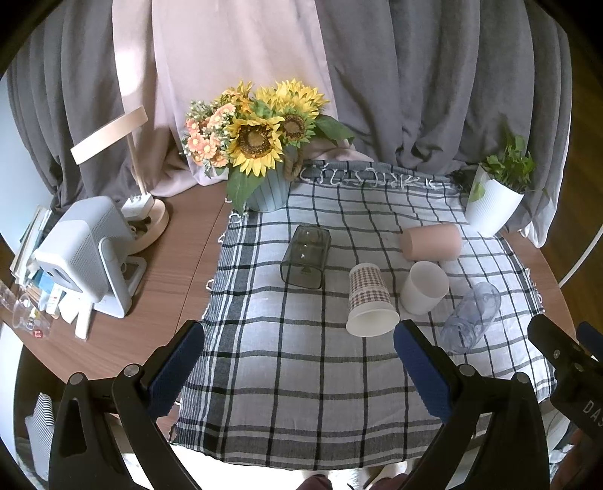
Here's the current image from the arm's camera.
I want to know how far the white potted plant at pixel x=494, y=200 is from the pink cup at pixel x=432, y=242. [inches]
My estimate is 9.3 inches.
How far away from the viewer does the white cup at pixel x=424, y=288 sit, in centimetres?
It's roughly 29.8 centimetres from the lens.
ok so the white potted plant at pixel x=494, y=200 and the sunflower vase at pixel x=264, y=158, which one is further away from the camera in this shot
The white potted plant is more distant.
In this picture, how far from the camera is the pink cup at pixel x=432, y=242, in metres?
It's roughly 0.372 metres from the lens.
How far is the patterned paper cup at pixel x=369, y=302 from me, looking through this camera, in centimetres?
28.7 centimetres or so.
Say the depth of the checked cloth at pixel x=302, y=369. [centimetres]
The camera is 29.2 centimetres from the checked cloth at pixel x=302, y=369.
